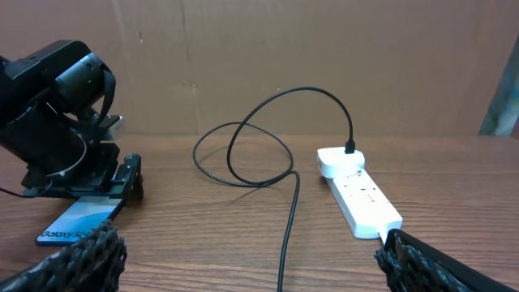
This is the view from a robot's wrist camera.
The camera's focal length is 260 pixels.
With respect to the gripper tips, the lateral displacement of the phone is 23.9 centimeters to the left.
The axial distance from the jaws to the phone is 23.3 centimeters.
